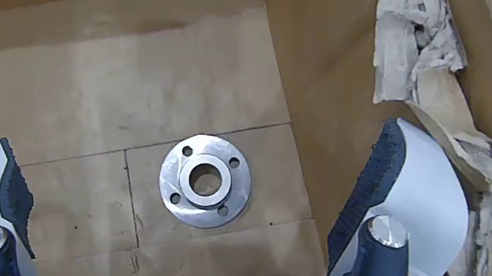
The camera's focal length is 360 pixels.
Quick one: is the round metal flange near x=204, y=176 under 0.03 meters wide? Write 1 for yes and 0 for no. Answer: 0
